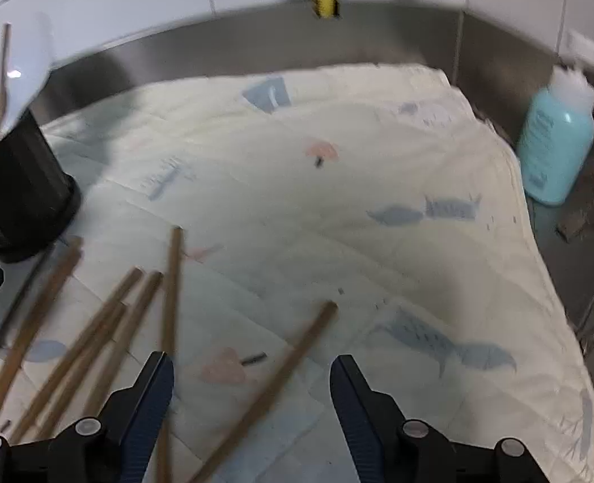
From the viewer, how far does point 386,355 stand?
0.18 meters

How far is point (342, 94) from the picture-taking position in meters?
0.35

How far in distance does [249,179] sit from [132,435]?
0.24m

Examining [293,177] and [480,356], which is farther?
[293,177]

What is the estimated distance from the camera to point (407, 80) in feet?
1.17

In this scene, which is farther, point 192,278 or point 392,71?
point 392,71

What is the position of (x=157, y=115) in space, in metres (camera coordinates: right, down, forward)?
(-0.145, -0.138, 0.335)

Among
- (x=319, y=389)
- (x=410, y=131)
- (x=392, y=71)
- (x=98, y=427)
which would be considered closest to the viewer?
(x=98, y=427)

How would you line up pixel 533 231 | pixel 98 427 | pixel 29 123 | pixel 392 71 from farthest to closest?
pixel 392 71 → pixel 533 231 → pixel 29 123 → pixel 98 427

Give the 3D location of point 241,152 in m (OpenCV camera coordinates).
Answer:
(-0.049, -0.081, 0.307)

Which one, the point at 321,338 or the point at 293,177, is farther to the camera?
the point at 293,177

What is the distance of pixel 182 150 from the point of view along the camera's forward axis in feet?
1.05

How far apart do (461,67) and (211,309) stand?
1.403 feet

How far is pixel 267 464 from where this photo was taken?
0.14 metres

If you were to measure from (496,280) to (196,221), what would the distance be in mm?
221

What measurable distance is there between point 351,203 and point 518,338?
0.15 m

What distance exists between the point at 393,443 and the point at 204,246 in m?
0.20

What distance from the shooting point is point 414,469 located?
0.204 feet

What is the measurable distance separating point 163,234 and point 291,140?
0.14 metres

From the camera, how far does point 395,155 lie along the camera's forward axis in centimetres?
29.0

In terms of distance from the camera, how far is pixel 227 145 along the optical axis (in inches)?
12.46

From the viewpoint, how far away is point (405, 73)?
35.9cm

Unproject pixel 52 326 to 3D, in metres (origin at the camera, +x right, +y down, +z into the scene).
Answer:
(-0.172, 0.059, 0.197)
